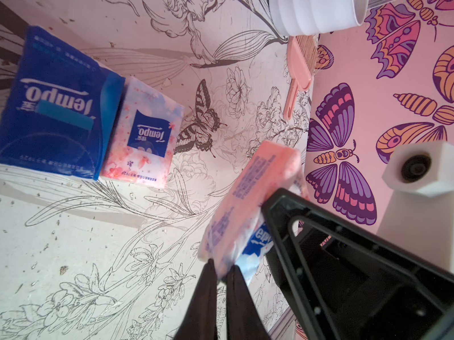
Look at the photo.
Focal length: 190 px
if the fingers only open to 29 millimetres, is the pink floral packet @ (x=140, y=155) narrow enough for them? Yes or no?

No.

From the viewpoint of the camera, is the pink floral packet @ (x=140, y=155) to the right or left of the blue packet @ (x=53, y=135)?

Right.

